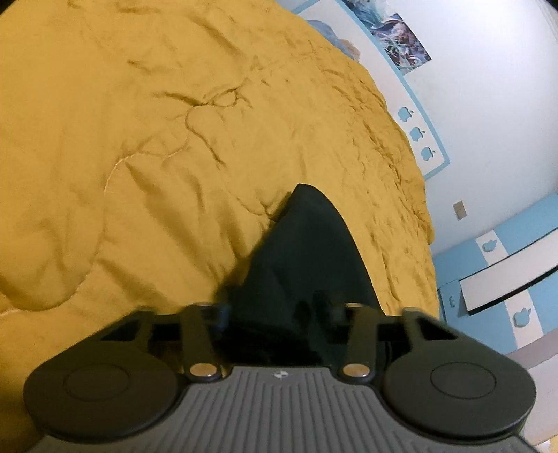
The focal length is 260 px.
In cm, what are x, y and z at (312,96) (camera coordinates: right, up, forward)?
(8.0, 34.4, 58.1)

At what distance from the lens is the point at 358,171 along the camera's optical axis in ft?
1.912

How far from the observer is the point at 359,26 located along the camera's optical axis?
4.273 feet

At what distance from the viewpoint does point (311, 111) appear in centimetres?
49.3

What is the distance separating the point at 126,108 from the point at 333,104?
80.8 centimetres

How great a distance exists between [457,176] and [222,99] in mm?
2087

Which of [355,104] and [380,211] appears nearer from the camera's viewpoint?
[380,211]

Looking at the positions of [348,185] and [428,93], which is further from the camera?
[428,93]

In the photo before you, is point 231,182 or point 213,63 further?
point 213,63

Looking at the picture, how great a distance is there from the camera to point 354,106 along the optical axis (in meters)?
1.085

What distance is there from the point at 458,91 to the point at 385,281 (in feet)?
6.084

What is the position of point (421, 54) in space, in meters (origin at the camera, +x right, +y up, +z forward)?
(0.986, 1.269, 1.302)

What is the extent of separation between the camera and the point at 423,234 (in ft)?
3.935

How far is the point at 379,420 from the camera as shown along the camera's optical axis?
46 mm

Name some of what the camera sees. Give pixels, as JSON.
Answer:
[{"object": "dark cloth", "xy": [307, 251]}]

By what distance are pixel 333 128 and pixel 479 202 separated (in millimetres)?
1927

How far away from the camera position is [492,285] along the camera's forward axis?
4.678 feet

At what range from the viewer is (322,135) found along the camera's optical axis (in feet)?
1.512
